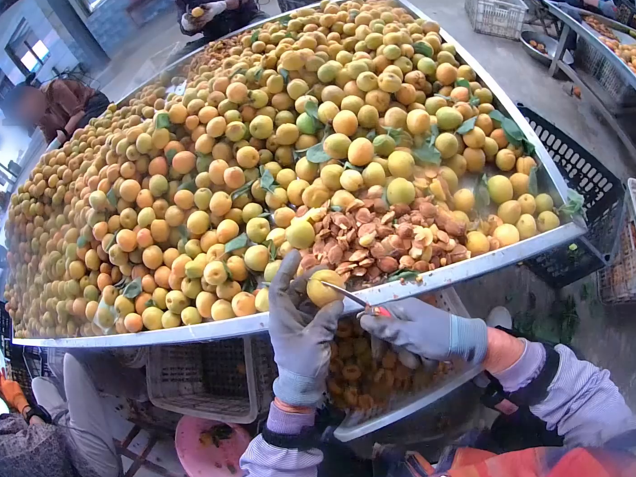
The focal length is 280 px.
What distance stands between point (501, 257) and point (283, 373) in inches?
12.65

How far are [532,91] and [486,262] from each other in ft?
5.032

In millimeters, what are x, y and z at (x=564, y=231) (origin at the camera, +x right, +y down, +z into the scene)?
(385, -9, 309)

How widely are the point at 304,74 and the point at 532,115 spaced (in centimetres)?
70.9

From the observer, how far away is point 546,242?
0.311 meters

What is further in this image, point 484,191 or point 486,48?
point 486,48

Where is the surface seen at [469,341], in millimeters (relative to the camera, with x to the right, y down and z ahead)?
(147, 104, 231)

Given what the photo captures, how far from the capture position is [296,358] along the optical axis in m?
0.264

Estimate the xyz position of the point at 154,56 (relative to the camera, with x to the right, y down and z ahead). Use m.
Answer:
(-1.332, -1.392, 1.536)

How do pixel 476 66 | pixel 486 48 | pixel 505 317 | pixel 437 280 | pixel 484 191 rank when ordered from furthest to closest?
pixel 486 48 > pixel 505 317 > pixel 476 66 > pixel 484 191 > pixel 437 280

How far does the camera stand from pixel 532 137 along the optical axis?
0.380 metres

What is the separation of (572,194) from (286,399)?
53.6 cm

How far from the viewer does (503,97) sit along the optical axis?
431mm

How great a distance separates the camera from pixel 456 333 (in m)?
0.239

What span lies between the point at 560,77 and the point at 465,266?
1.846 metres

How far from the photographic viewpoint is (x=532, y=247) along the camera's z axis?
316 mm

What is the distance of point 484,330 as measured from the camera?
0.232 metres

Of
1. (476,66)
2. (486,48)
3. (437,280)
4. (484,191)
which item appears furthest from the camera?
(486,48)

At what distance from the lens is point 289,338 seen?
274 mm

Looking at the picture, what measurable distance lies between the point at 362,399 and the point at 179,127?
31.11 inches

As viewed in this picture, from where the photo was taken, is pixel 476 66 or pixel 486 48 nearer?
pixel 476 66

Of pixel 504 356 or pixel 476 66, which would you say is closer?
pixel 504 356

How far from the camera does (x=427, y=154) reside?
1.362 ft
